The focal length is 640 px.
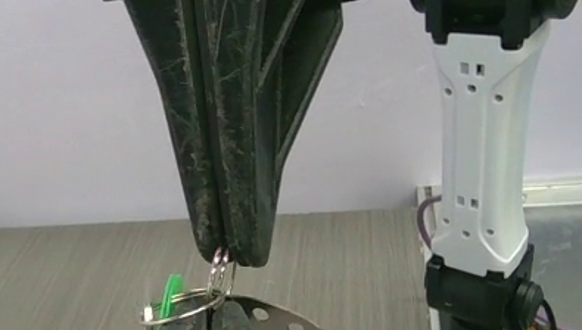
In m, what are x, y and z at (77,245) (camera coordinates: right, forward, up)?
(-0.311, 0.891, -0.116)

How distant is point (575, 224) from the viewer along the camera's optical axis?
31.10 inches

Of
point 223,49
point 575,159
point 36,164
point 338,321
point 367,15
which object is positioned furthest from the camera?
point 36,164

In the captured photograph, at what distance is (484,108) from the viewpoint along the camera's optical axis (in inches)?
17.83

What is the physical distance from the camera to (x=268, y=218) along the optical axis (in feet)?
0.468

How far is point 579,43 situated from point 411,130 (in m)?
0.206

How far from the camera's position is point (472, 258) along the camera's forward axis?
518 millimetres

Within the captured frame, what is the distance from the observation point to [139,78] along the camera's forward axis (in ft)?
2.763

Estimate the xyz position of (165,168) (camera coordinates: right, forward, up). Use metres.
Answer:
(-0.182, 0.908, -0.006)

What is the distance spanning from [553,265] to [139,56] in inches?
21.85

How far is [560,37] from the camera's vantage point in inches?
30.45

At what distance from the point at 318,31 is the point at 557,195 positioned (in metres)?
0.747

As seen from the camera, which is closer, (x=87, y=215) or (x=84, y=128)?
(x=84, y=128)

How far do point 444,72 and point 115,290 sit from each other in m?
0.519

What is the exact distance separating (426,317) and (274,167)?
58.1cm

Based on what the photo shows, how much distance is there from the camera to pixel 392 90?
817 millimetres

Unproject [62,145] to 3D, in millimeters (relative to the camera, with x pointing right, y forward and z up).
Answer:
(-333, 902, 29)

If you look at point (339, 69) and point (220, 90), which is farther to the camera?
point (339, 69)

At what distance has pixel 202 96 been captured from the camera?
130 millimetres

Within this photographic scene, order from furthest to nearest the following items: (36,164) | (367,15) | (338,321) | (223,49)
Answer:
(36,164), (367,15), (338,321), (223,49)

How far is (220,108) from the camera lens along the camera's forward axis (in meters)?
0.129

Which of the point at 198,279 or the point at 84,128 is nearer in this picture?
the point at 198,279

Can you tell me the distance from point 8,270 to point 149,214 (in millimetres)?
221
